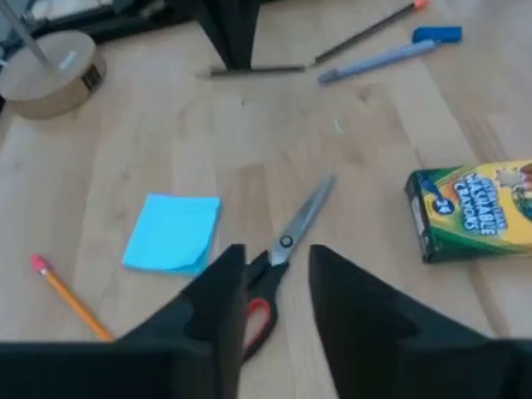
- Going 10 centimeters along the direction the fingers point: short of the red-handled scissors still? True or false?
- True
- In which direction and by how much should the end effector translate sideways to align with the orange pencil at (41,266)? Use a full sentence.
- The lateral offset of the orange pencil at (41,266) from the gripper fingertips is 20.0 centimeters to the left.
- Give me the fingertip distance to the light-blue notepad. Use a full sentence.
- Distance from the claw tips to the light-blue notepad is estimated at 25.1 centimeters.
- how far till the fingertips are even with the orange pencil at (41,266)
Use a full sentence.
- For the fingertips to be even with the orange pencil at (41,266), the arm must advance 22.1 centimeters.
